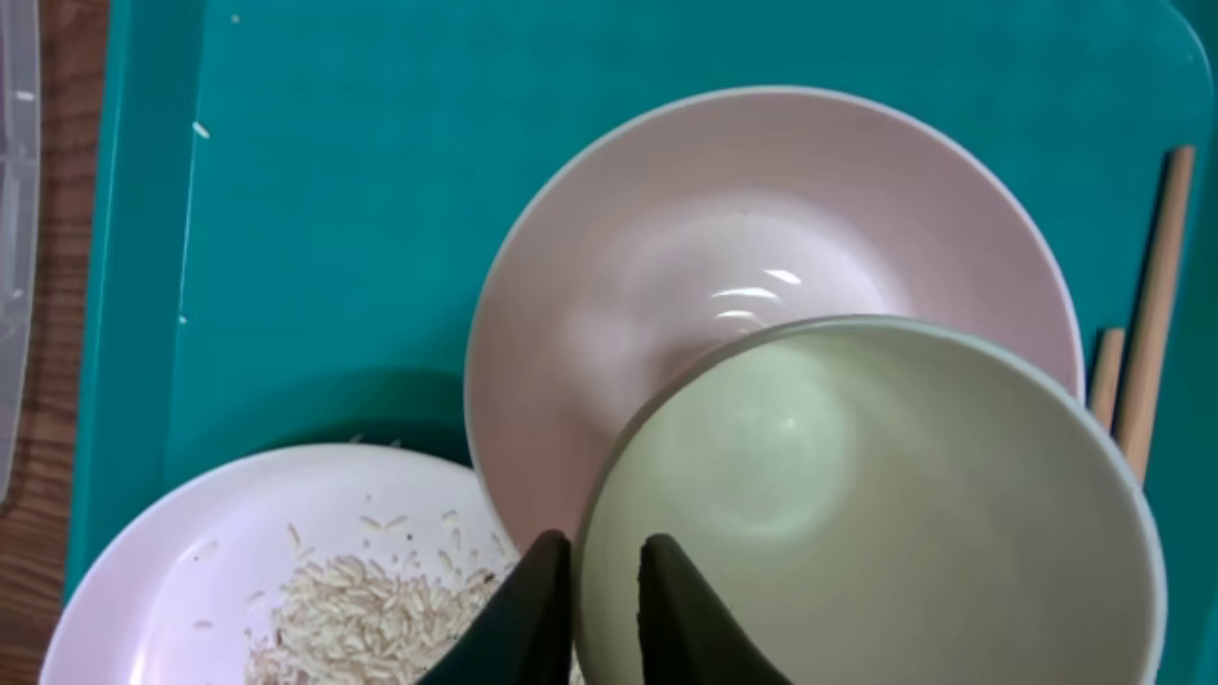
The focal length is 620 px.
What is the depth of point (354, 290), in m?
0.176
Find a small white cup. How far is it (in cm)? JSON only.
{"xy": [866, 533], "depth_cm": 13.1}
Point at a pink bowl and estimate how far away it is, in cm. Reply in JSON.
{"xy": [686, 269], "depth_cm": 15.3}
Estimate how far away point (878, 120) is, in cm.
11.6
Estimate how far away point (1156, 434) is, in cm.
15.9
